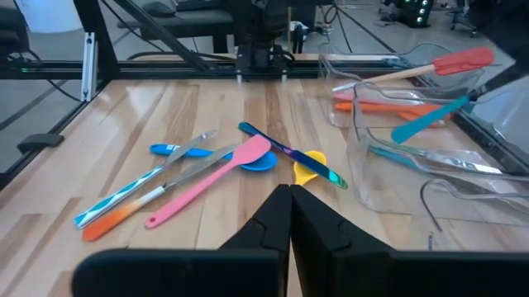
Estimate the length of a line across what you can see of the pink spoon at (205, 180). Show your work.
Actual size ≈ 19.9 cm
Edge pixels: (147, 220), (266, 140)
Apparent size = √((266 − 147)² + (220 − 140)²) = 143 px
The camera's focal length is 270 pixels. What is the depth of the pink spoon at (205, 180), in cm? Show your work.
Depth = focal length × actual size / apparent size = 270 × 19.9 / 143 = 37.6 cm
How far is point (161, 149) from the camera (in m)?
0.418
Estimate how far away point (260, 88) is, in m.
0.614
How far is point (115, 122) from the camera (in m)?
0.495
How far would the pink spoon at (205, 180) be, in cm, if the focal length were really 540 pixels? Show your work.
Depth = focal length × actual size / apparent size = 540 × 19.9 / 143 = 75.1 cm
